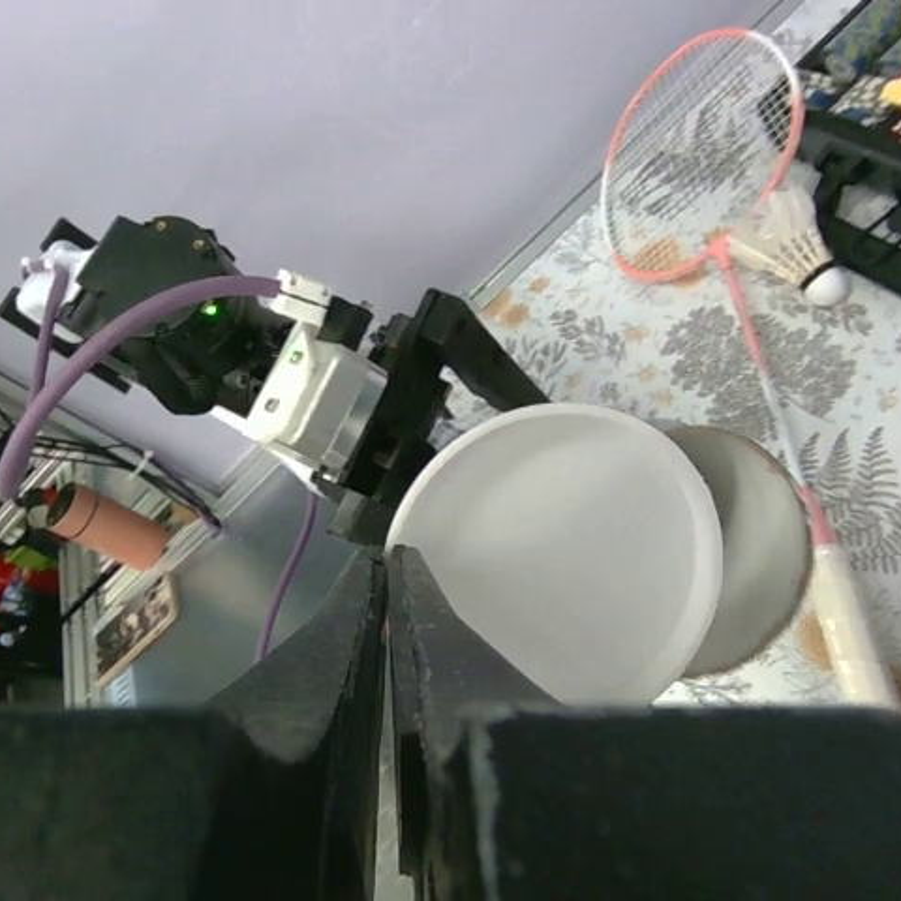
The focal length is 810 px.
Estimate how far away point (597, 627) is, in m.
0.156
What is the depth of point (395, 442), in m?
0.378
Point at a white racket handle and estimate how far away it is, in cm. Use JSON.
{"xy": [834, 592], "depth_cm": 45.7}
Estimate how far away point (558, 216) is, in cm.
82.3
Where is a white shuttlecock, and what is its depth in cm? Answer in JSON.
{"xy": [774, 243], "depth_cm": 57.4}
